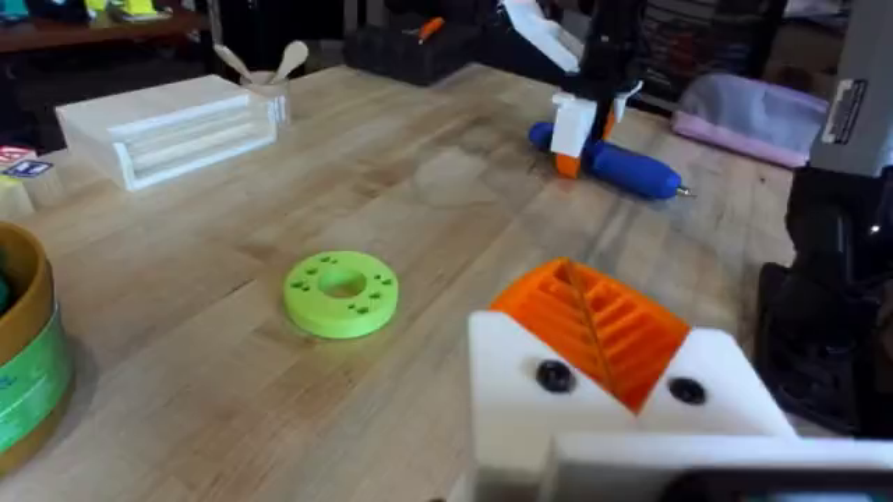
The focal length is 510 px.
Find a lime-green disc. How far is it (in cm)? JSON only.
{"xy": [342, 287], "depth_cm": 42.2}
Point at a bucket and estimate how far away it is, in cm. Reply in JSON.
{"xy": [35, 357], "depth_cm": 27.0}
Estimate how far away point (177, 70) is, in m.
2.061
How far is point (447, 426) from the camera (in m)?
0.338
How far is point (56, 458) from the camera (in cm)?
29.2
